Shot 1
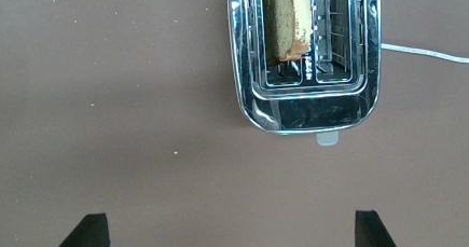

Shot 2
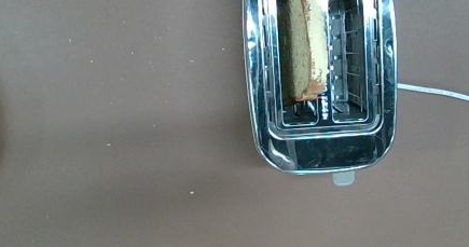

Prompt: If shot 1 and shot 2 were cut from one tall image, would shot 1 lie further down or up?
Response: Down.

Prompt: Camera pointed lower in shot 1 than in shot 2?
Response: Yes.

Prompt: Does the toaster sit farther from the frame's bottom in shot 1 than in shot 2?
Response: Yes.

